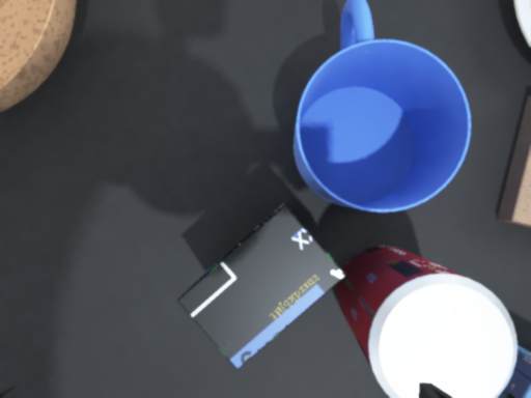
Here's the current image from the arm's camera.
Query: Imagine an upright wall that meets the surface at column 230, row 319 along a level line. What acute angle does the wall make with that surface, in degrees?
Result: 90
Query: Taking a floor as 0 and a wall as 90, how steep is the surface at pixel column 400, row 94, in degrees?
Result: 89
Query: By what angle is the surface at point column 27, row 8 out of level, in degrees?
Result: 0
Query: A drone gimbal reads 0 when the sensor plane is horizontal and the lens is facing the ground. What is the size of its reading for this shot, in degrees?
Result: 2
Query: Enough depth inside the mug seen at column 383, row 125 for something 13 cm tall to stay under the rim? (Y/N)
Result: N
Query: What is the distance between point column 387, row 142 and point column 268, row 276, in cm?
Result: 14
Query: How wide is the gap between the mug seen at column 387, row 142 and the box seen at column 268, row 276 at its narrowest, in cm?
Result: 2
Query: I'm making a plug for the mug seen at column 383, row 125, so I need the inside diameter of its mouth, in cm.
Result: 9
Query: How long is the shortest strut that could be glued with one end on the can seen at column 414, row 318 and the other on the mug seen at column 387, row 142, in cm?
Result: 3
